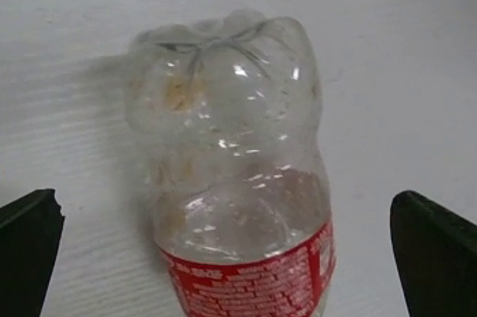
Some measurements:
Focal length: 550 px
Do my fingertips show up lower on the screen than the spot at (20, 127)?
Yes.
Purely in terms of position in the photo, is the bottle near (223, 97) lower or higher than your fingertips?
Higher.
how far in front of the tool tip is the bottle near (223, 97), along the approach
Roughly 28 millimetres.
